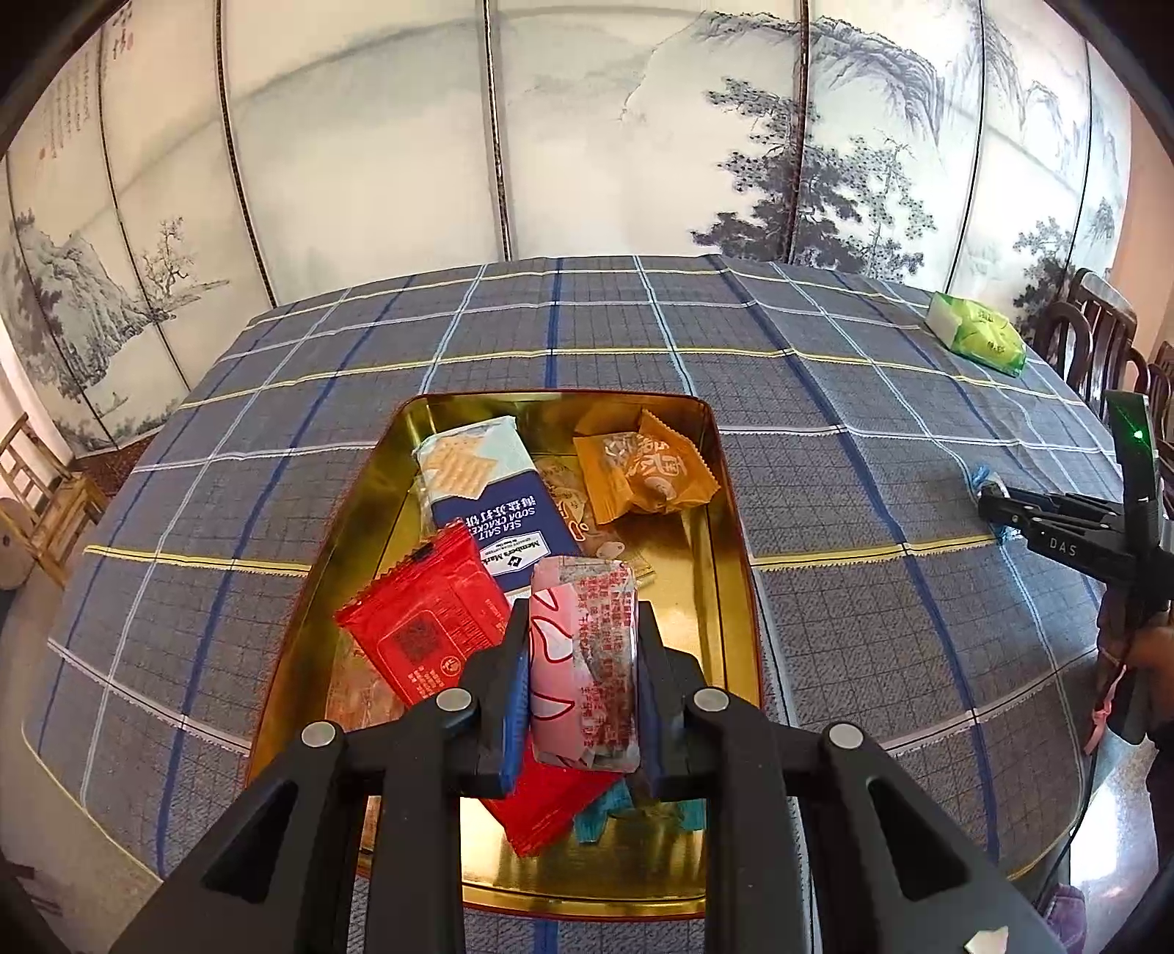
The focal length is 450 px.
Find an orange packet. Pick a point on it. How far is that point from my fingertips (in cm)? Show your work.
Where the fingertips would meet: pixel (583, 617), depth: about 13.1 cm
Orange packet: pixel (650, 472), depth: about 22.3 cm
Ahead = object depth - fingertip depth = 22.3 - 13.1 = 9.2 cm
Right of the fingertips: about 3.3 cm
Down from the fingertips: about -4.8 cm
Distance = sqrt(ahead^2 + right^2 + down^2) = sqrt(9.2^2 + 3.3^2 + (-4.8)^2) = 10.9 cm
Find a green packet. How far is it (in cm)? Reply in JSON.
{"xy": [955, 326], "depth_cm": 38.4}
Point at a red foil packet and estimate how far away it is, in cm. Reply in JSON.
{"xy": [438, 607], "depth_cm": 15.0}
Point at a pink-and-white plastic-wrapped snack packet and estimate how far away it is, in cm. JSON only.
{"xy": [580, 597], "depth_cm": 10.1}
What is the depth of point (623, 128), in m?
0.53
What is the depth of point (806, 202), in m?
0.60
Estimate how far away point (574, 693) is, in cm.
9.3
